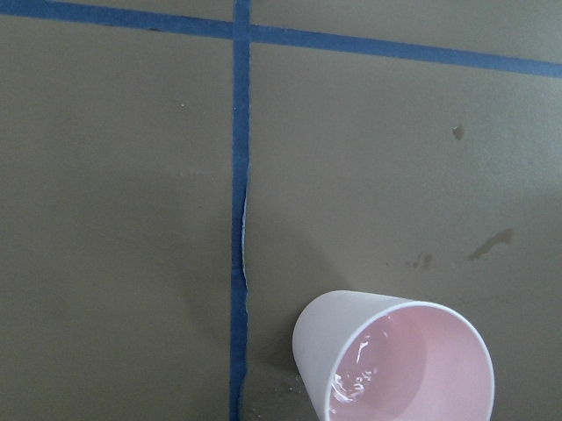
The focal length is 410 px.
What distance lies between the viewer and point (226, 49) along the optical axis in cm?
23.2

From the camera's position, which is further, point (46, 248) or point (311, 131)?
point (311, 131)

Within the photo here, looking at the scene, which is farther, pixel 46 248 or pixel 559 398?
pixel 559 398

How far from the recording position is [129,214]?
0.717ft

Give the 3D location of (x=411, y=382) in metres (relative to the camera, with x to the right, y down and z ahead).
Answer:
(0.069, 0.090, 0.215)

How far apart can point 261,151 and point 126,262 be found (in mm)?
96

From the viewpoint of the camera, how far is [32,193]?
20.7 centimetres

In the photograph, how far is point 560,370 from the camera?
288 millimetres

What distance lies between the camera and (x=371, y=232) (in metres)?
0.25

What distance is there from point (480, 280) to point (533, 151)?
9.8 cm

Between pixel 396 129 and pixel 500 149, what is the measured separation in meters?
0.08

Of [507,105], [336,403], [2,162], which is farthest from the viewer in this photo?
[507,105]

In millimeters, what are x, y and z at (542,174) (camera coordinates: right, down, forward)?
(182, -27, 284)

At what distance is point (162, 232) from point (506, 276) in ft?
0.74

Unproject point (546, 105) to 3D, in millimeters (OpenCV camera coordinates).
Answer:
(186, -76, 286)

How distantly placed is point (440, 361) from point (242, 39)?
204mm

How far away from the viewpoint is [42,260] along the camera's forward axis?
208 millimetres

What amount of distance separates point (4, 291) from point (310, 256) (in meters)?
0.16

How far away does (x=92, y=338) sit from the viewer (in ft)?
0.70

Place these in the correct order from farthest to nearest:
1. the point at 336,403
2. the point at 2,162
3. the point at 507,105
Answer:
the point at 507,105 > the point at 336,403 > the point at 2,162

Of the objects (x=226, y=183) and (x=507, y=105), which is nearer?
(x=226, y=183)

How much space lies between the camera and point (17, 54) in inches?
8.10

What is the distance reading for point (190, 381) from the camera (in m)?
0.23
